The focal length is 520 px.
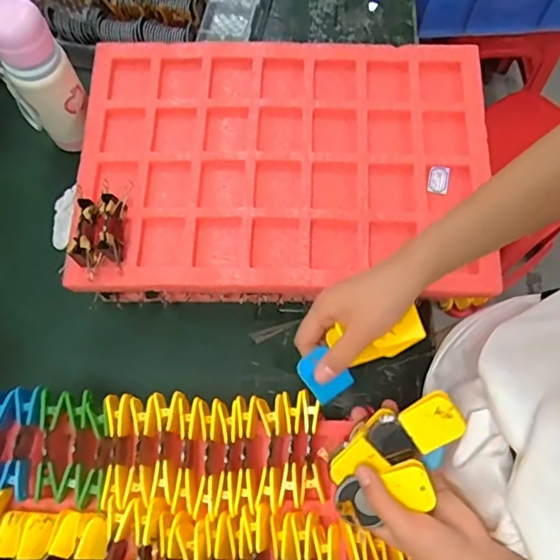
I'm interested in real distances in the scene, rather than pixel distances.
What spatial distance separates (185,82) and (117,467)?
48.4cm

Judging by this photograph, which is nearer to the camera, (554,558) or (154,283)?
(554,558)

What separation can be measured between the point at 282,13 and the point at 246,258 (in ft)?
1.539

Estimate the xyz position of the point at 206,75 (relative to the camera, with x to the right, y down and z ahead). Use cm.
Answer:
(-9.5, -26.5, 69.7)

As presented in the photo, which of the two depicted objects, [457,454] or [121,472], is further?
[121,472]

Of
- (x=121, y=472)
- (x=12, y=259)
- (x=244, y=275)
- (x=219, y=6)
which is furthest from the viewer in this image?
(x=219, y=6)

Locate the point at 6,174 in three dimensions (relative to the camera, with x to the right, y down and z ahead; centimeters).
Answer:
(-39.0, -15.0, 75.0)

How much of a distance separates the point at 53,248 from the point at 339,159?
1.346 ft

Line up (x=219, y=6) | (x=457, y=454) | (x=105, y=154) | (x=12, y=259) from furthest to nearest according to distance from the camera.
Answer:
(x=219, y=6) > (x=12, y=259) > (x=105, y=154) > (x=457, y=454)

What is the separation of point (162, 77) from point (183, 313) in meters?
0.313

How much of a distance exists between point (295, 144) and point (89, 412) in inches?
15.61

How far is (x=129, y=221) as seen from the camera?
2.086 ft

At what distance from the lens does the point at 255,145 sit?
0.658 meters

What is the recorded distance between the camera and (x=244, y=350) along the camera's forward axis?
0.673m

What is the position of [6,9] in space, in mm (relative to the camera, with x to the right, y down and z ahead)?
(-304, -300, 597)

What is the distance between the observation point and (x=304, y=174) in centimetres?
64.8

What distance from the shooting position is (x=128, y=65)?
71.4 cm

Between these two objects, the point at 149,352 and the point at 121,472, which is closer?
the point at 121,472

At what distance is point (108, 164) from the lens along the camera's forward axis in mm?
655

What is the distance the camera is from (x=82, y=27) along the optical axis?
78.9 centimetres

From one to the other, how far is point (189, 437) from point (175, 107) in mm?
414

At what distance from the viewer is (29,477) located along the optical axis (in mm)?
532

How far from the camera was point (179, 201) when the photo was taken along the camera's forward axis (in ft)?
2.122
